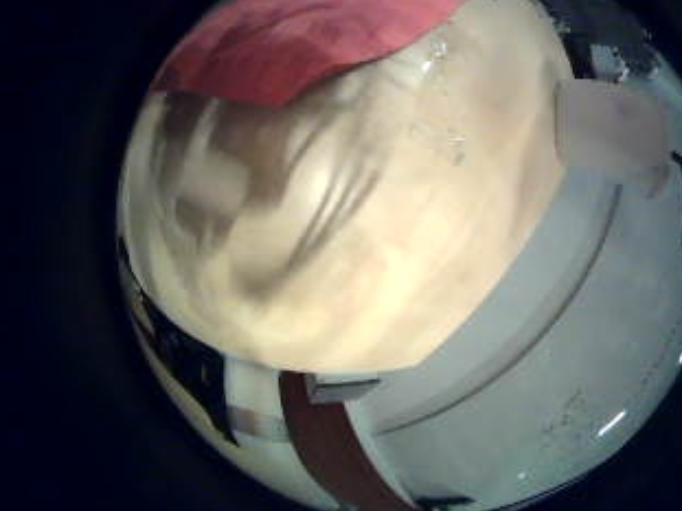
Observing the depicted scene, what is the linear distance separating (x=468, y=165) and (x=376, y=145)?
0.086m

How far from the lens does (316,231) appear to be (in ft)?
0.407

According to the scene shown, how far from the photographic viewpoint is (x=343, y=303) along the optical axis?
17.1 centimetres

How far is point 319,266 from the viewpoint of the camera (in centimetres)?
14.2

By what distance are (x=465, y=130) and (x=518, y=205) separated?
14.9 cm

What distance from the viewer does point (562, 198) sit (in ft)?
0.704

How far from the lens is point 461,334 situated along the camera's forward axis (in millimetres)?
598

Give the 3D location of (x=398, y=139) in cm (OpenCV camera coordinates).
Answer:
(3.2, -7.7, 8.8)

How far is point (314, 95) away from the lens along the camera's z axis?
0.073m

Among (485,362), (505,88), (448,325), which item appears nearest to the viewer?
(505,88)

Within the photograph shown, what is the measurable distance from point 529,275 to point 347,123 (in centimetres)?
78.2

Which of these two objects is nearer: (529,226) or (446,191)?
(446,191)

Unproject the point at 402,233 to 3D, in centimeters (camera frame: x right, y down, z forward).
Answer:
(5.0, -1.8, 13.1)

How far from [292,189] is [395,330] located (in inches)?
8.38

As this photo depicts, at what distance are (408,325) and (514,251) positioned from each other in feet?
0.735

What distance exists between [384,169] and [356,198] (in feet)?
0.093

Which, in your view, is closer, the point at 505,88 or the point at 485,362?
the point at 505,88

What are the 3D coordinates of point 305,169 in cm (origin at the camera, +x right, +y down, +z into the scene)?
(-2.5, -5.1, 9.9)

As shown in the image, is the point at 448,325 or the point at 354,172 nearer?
the point at 354,172

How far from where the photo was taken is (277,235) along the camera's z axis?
123 mm

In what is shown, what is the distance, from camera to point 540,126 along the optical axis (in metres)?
0.053

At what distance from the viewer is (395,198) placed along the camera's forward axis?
113 mm

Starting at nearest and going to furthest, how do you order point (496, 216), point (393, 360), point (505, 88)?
1. point (505, 88)
2. point (496, 216)
3. point (393, 360)
